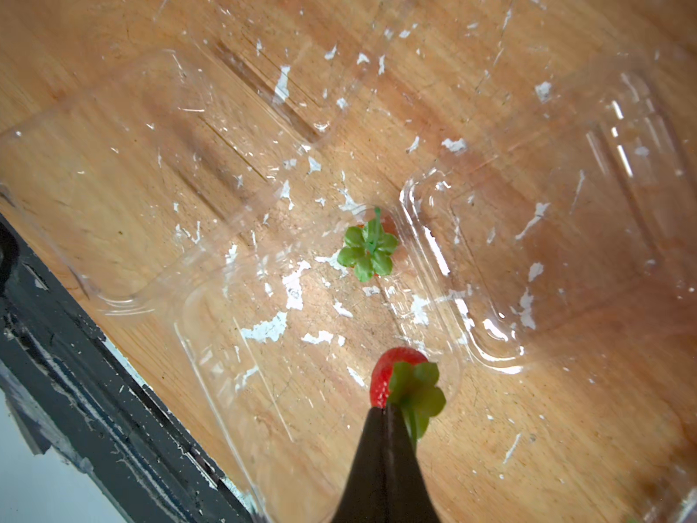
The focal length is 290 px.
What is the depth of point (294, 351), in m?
0.189
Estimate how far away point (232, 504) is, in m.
0.227
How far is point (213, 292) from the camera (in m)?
0.199
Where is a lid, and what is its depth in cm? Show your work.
Pixel: (564, 220)
Edge pixels: (514, 119), (610, 333)
Size in pixels = sqrt((610 - 514)^2 + (333 - 119)^2) = 235 px
True size ≈ 10.8 cm
Distance = focal length * true size / size in pixels = 290 * 10.8 / 235 = 13.3 cm
